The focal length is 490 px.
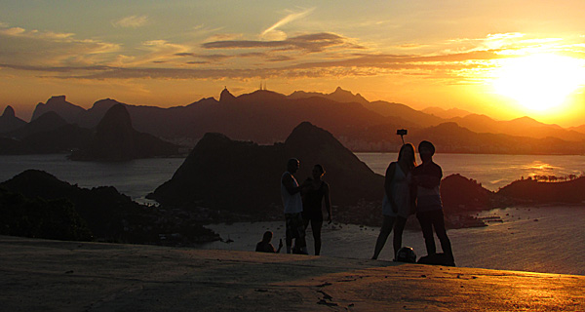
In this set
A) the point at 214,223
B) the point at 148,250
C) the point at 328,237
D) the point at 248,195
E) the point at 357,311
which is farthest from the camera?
the point at 248,195

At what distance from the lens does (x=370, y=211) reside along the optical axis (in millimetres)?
63438

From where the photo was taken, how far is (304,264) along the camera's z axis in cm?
549

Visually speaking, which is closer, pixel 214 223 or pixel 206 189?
pixel 214 223

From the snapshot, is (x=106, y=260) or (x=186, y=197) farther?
(x=186, y=197)

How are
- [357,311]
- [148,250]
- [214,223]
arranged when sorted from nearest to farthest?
[357,311] < [148,250] < [214,223]

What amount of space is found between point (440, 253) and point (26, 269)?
15.7ft

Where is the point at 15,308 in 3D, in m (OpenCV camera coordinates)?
(-1.79, 0.98, 3.15)

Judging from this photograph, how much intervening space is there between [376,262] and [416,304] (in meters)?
2.39

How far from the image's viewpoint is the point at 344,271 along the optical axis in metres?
5.08

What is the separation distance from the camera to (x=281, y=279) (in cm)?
438

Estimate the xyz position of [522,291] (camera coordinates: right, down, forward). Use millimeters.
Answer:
(1953, 1149, 4164)

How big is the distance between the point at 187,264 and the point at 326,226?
50.7 meters

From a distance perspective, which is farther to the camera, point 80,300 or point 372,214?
point 372,214

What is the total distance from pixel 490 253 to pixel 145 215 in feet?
109

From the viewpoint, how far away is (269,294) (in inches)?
145

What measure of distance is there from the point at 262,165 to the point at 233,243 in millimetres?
34264

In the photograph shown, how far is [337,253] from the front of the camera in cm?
3984

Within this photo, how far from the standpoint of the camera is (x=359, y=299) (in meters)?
3.69

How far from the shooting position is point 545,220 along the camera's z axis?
60312 millimetres

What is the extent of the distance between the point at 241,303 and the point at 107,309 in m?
0.87

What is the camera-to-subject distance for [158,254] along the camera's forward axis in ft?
18.9

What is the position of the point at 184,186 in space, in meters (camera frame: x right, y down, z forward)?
(-16.97, 4.84, 77.12)
